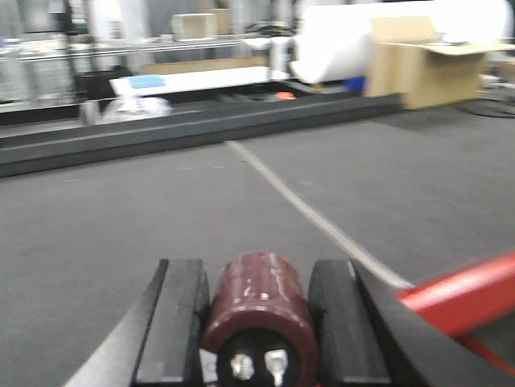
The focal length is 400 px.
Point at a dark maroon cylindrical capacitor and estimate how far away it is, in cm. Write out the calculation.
Position in the image: (260, 332)
Edges: (208, 319), (310, 319)
Size in the image = 310 - 208 = 102 px
True size: about 2.2 cm
Distance = focal length * true size / size in the image = 400 * 2.2 / 102 = 8.6 cm
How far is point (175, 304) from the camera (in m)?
0.092
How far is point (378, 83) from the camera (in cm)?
132.2
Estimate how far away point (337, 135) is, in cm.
140.7
